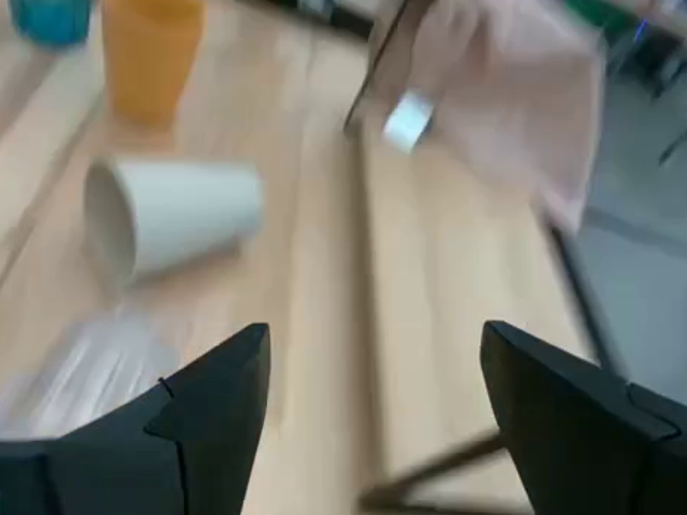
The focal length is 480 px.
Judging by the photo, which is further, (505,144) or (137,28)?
(505,144)

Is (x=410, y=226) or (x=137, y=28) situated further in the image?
(x=410, y=226)

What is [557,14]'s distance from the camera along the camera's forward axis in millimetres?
442

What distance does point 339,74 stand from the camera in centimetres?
60.1

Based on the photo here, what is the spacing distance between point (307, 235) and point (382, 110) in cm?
17.1

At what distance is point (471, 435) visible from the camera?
31.2 cm

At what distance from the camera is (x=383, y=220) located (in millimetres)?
401

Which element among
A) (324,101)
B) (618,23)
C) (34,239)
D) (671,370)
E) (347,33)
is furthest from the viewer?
(618,23)

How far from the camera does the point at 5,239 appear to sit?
1.007ft

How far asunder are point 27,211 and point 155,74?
14.3 centimetres

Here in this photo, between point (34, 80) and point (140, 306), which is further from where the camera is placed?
point (34, 80)

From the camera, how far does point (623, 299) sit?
2.089 metres

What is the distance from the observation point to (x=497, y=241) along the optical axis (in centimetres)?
44.8

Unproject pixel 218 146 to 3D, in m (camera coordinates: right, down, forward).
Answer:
(-0.115, -0.103, 0.440)

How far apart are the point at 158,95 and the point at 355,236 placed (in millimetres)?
208

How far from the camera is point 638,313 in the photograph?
2068 millimetres

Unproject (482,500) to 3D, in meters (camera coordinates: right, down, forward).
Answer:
(0.084, 0.147, 0.290)

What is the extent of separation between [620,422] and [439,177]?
425mm

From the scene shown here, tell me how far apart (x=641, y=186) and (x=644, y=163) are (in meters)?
0.329

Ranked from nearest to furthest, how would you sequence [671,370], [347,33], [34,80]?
[34,80] < [347,33] < [671,370]

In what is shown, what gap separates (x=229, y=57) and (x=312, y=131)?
0.132 metres

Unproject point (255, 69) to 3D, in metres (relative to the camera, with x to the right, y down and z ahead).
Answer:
(-0.099, -0.213, 0.538)

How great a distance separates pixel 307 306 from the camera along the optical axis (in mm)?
375
